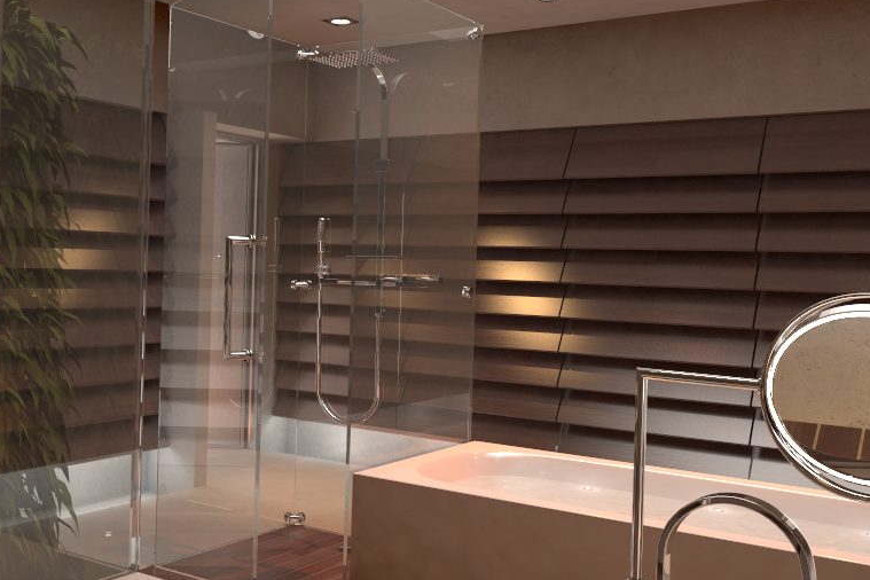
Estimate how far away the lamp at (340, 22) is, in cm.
540.9
